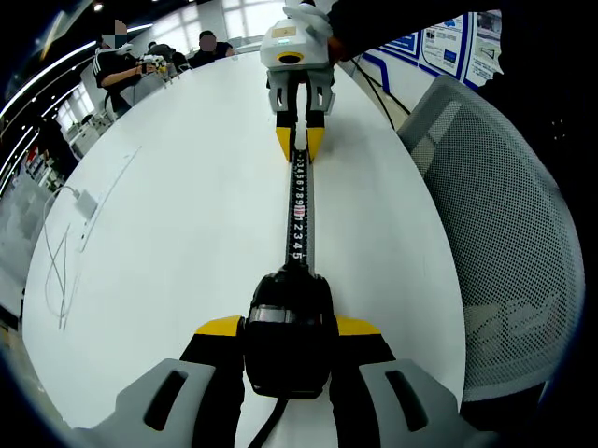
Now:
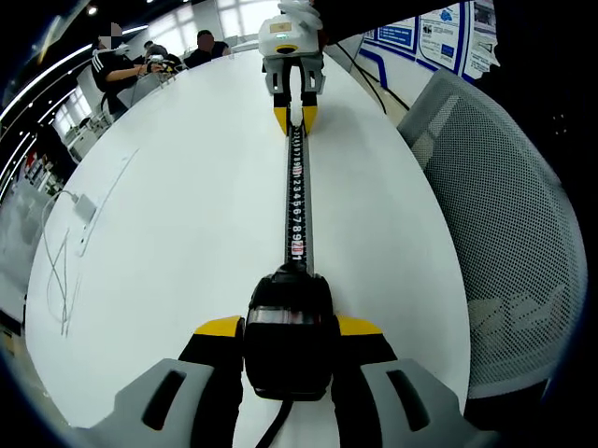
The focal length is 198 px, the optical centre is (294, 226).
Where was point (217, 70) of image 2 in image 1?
[220, 71]
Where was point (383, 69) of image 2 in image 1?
[386, 74]
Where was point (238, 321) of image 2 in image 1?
[239, 320]
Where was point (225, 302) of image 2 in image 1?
[227, 303]
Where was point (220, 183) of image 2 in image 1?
[223, 185]
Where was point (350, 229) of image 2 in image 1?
[350, 233]
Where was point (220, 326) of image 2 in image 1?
[221, 325]
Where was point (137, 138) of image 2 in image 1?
[140, 137]
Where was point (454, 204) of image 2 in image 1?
[453, 212]
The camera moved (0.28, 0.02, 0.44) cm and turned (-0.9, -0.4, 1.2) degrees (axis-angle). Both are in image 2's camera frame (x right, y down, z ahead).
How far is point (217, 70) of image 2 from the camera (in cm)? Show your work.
In image 1: (220, 71)
Lens distortion: too large to triangulate
Depth by eye ≈ 70.6 cm
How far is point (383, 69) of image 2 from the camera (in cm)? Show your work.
In image 1: (386, 74)
Lens distortion: too large to triangulate
Depth by eye ≈ 196.7 cm
